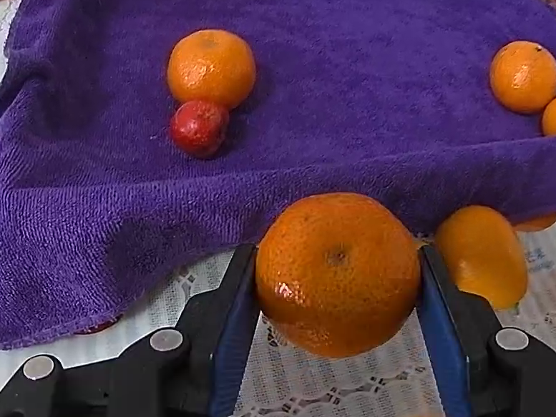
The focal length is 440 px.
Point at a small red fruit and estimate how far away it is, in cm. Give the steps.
Pixel: (200, 128)
Edge pixels: (188, 153), (208, 102)
Apparent span = √((208 − 188)² + (153 − 102)²) = 55 px
Physical span ≈ 2.3 cm
Depth = focal length × physical span ÷ apparent span = 440 × 2.3 ÷ 55 = 18.4 cm
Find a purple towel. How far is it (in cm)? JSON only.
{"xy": [316, 47], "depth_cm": 25.7}
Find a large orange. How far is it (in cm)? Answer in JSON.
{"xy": [338, 273], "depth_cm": 9.7}
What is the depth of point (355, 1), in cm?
31.0
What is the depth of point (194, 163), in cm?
17.7
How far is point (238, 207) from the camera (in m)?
0.134
